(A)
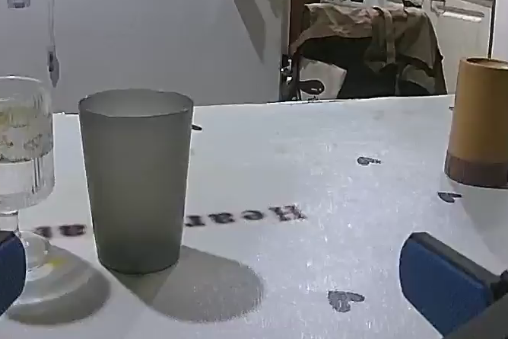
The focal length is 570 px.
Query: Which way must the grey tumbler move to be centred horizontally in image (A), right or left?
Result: right
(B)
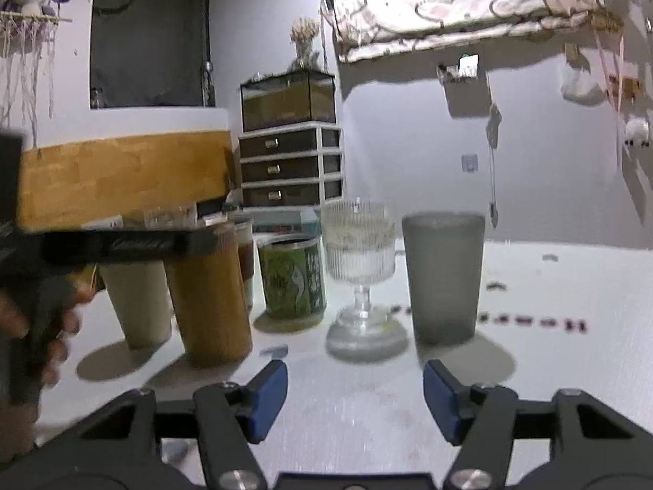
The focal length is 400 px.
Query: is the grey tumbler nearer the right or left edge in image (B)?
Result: right
